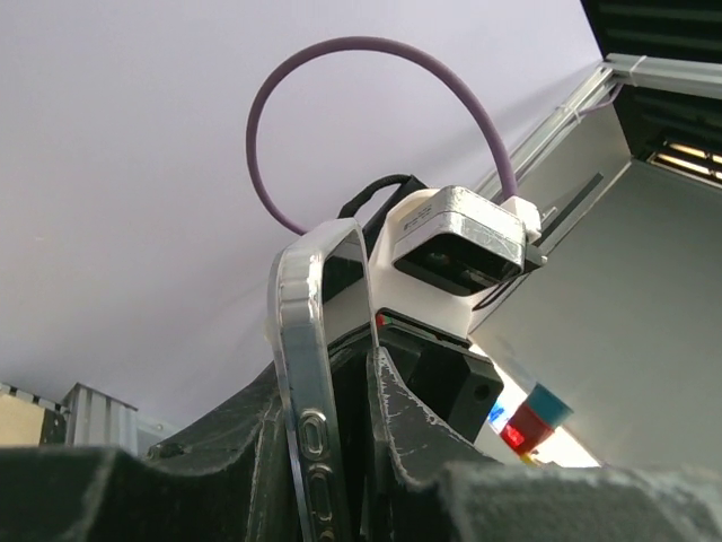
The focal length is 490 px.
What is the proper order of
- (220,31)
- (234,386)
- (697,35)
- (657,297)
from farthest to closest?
(657,297) → (697,35) → (234,386) → (220,31)

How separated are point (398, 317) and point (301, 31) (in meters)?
0.50

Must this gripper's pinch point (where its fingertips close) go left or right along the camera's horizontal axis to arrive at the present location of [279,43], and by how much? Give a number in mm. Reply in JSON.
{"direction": "left", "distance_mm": 91}

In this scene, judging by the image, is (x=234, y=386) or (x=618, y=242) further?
(x=618, y=242)

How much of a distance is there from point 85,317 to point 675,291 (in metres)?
2.91

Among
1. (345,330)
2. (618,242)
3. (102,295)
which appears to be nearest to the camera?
(345,330)

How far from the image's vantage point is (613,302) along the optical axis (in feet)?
9.18

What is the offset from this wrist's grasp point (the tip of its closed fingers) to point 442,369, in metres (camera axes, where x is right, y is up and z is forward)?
(0.044, -0.018, 0.064)

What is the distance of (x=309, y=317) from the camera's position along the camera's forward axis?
94mm

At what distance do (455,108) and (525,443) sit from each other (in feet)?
7.29

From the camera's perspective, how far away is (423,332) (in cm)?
21.1

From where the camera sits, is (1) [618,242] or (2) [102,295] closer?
(2) [102,295]

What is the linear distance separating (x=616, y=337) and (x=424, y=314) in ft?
9.36

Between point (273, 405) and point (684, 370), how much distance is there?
2891 mm

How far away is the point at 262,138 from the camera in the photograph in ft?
2.07

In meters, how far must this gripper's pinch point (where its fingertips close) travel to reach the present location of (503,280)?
0.09

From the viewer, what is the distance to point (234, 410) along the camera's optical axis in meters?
0.09

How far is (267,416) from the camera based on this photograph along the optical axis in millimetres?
89

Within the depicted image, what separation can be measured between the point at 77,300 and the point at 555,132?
76.5 centimetres

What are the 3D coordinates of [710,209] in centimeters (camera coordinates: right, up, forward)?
(204.4, 36.0, 281.1)

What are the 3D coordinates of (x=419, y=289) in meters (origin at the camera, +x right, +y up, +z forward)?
(0.026, -0.008, 0.217)

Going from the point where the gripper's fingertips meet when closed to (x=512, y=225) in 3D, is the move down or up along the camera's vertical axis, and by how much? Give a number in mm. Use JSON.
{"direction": "up", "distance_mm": 44}

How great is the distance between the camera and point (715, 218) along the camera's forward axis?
276.8cm

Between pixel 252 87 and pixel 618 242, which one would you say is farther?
pixel 618 242

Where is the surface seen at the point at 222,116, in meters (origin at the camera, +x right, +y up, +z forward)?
(-0.172, 0.191, 0.603)

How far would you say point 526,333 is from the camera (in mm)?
2965

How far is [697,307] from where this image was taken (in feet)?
8.38
